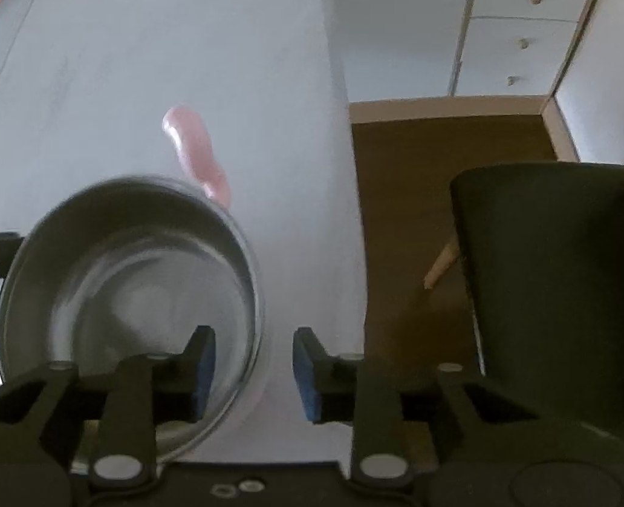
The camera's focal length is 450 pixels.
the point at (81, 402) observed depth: 0.080 m.
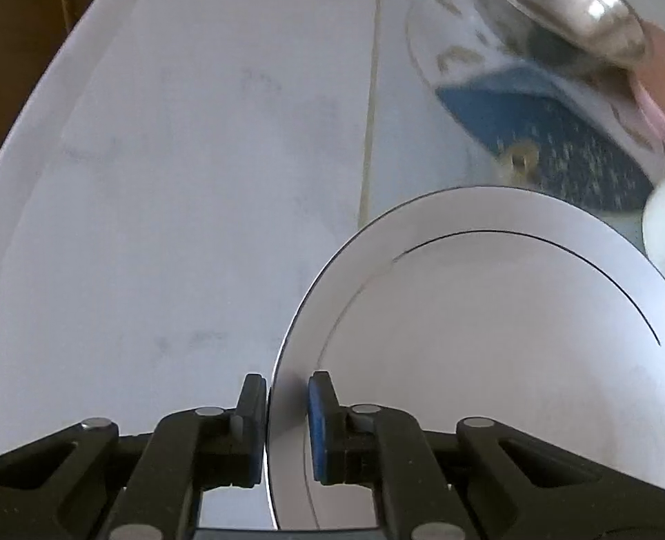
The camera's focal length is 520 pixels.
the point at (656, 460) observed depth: 0.182 m.
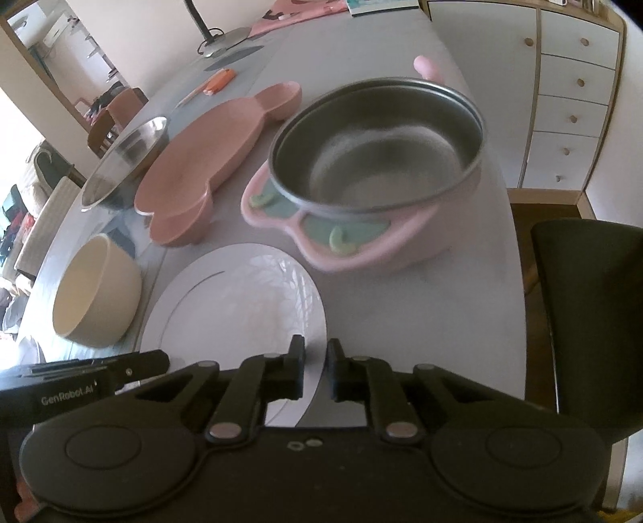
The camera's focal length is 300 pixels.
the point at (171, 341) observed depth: 0.195 m.
